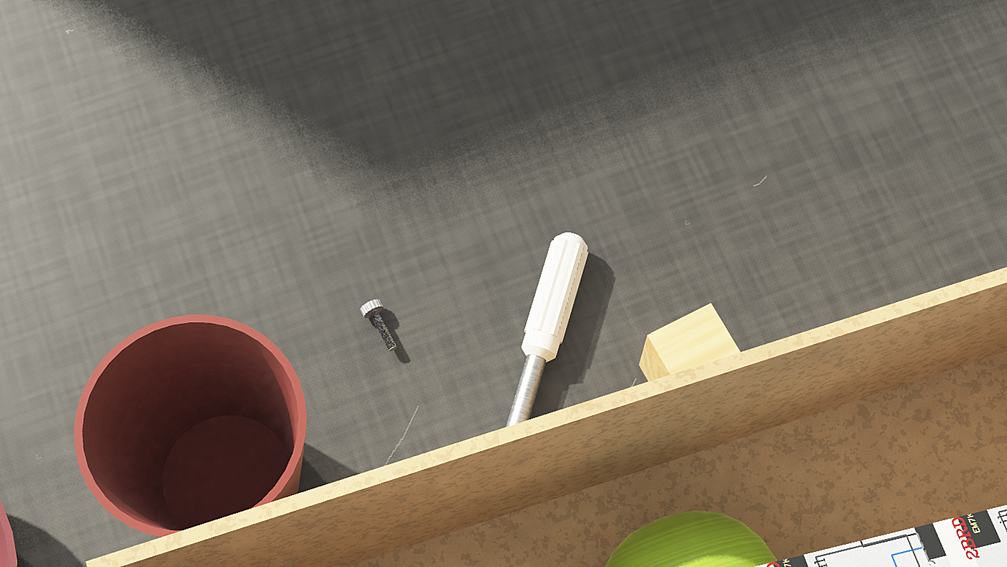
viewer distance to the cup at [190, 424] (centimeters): 66.6
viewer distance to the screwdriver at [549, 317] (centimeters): 67.3
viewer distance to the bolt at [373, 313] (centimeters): 68.3
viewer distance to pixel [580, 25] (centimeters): 74.0
